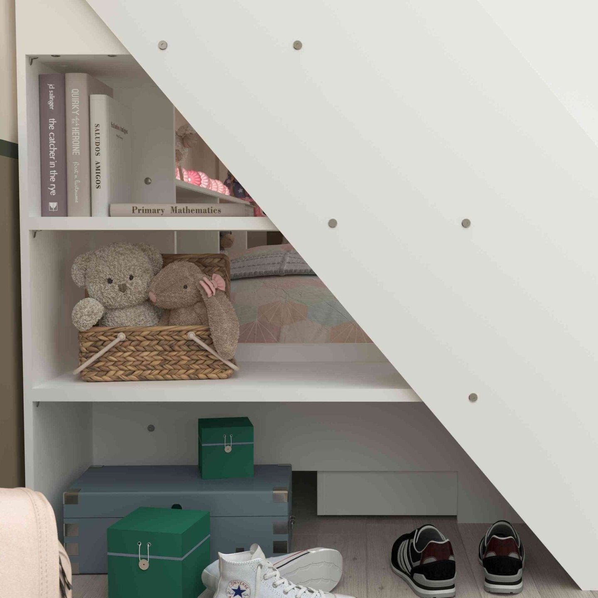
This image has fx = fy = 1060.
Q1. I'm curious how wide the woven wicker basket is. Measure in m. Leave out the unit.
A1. 0.28

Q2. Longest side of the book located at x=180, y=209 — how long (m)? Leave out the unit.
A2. 0.23

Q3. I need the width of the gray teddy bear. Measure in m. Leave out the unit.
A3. 0.17

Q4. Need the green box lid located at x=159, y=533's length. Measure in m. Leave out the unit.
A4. 0.16

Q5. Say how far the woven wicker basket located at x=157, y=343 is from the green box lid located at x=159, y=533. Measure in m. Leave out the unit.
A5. 0.32

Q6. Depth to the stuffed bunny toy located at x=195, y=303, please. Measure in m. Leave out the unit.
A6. 1.81

